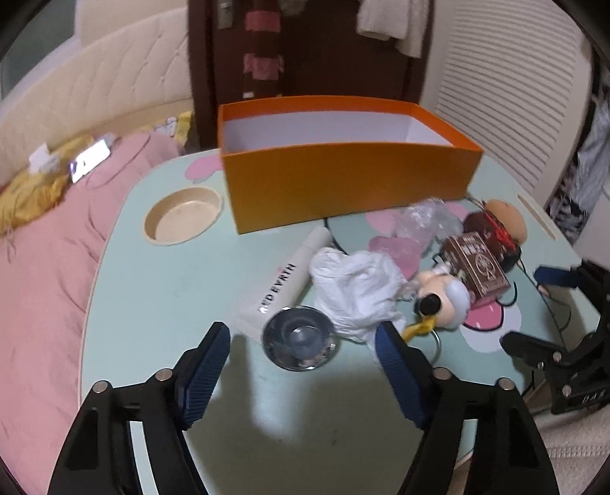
Input: Tell me the distance from the viewpoint to the point at 211,251. Measure in centimeters. Roughly is fine.
Output: 17 centimetres
Input: What's the depth of the point at 358,73 in this frame (centimeters)? Roughly is fine.
Output: 65 centimetres
Input: Depth of the point at 363,117 from the viewer (centimeters)? Roughly is fine.
Output: 25 centimetres
